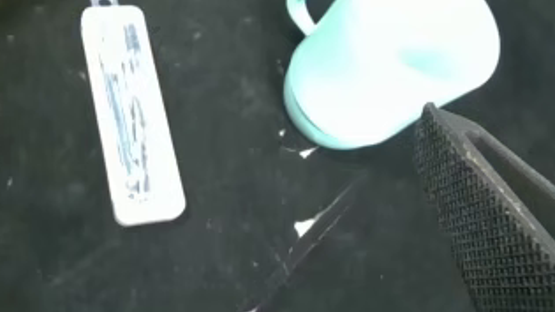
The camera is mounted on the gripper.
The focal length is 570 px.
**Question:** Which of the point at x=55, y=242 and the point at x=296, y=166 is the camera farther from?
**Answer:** The point at x=296, y=166.

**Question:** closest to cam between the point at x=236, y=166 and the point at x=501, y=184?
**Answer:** The point at x=501, y=184.

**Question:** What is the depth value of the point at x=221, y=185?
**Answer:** 0.315 m.

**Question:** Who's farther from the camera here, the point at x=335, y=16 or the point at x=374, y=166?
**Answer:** The point at x=374, y=166.

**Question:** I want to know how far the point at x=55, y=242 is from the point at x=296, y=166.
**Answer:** 0.145 m.

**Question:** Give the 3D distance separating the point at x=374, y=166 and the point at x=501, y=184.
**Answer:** 0.261 m.

